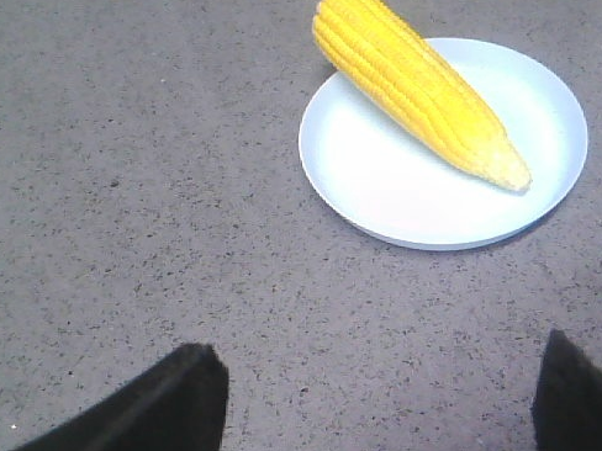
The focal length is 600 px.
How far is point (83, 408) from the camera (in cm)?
31.6
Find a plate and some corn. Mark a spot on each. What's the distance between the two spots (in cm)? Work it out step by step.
Plate: at (378, 176), depth ≈ 38.9 cm
Corn: at (362, 37), depth ≈ 38.2 cm
Difference across the image ≈ 8.7 cm
Depth difference = 38.9 − 38.2 = 0.7 cm
Straight-line distance = √(difference across the image² + depth difference²) = √(8.7² + 0.7²) = 8.7 cm
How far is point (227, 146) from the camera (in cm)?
41.9
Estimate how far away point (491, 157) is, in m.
0.362
